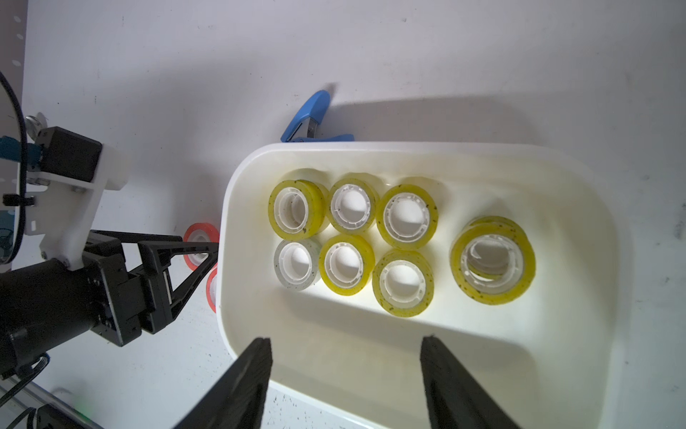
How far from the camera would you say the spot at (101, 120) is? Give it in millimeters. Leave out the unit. 357
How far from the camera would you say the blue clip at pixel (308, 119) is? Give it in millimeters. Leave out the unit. 221
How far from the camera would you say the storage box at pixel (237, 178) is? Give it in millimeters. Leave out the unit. 191
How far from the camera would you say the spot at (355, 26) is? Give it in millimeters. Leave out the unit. 227
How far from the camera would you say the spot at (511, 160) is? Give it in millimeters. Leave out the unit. 139
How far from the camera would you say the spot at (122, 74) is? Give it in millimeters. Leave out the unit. 343
